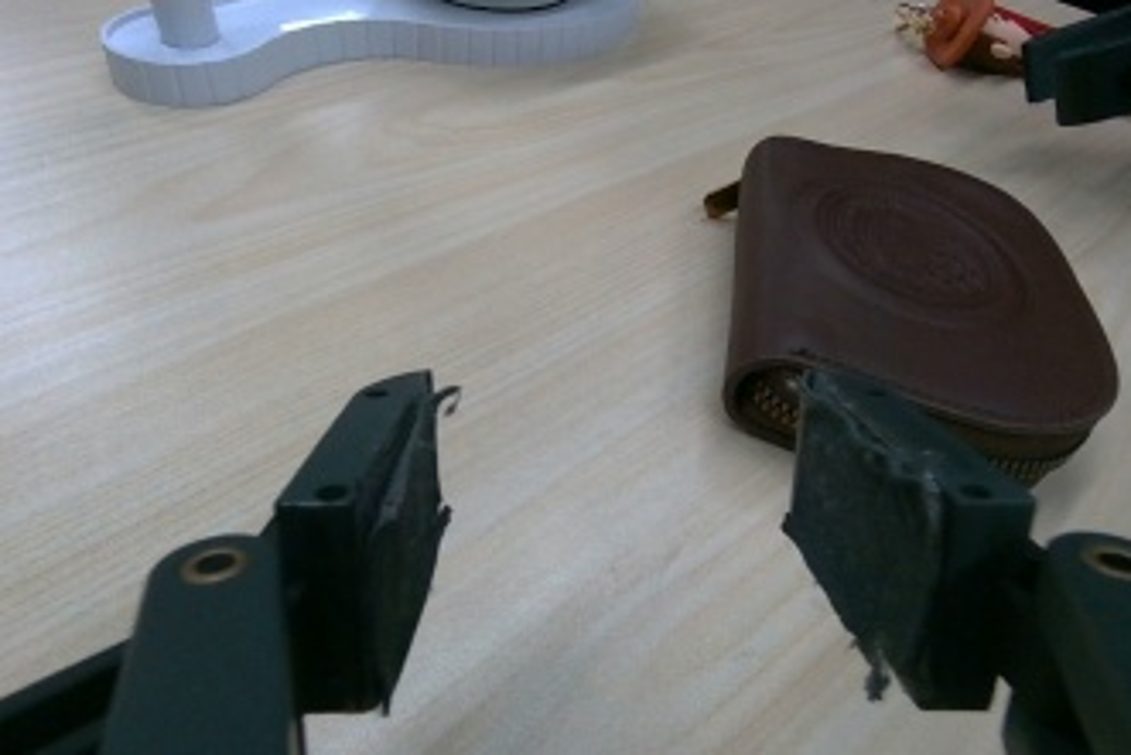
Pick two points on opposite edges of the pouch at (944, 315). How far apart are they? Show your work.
Real size ~ 8.8 cm
Opposite edges: (731, 283), (1106, 340)
Apparent size = sqrt((1106 - 731)**2 + (340 - 283)**2) = 379 px
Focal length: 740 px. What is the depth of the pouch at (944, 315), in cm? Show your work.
Distance from the camera = focal length * real size / apparent size = 740 * 8.8 / 379 = 17.2 cm
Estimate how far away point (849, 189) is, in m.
0.204
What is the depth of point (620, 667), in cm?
13.2
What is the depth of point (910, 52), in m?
0.365
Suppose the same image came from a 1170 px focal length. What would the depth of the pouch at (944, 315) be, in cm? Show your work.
Distance from the camera = focal length * real size / apparent size = 1170 * 8.8 / 379 = 27.2 cm
